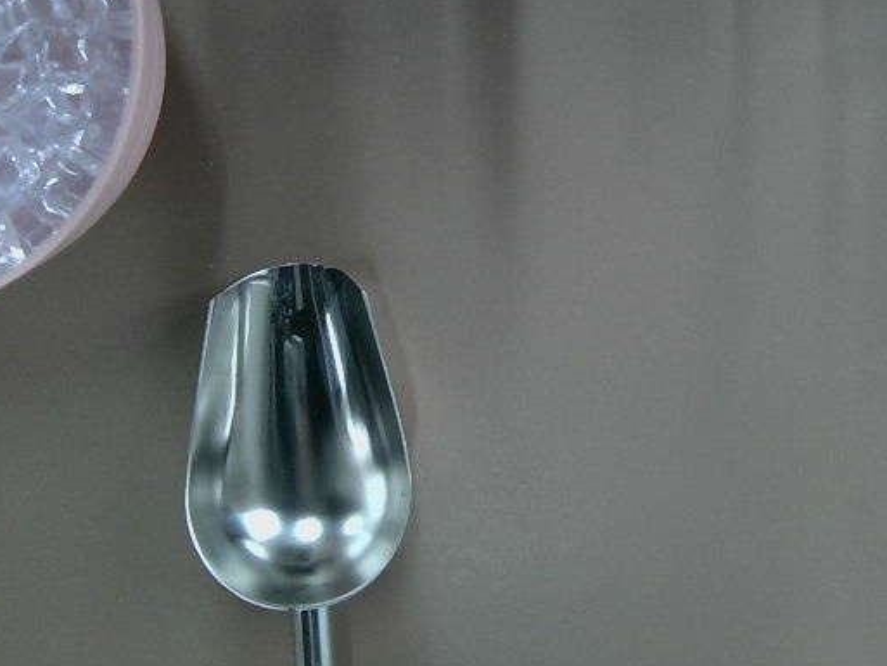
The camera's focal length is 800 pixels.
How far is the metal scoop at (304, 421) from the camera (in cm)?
34.4
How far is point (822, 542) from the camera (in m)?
0.39
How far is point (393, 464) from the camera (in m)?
0.35
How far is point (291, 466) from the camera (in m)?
0.35
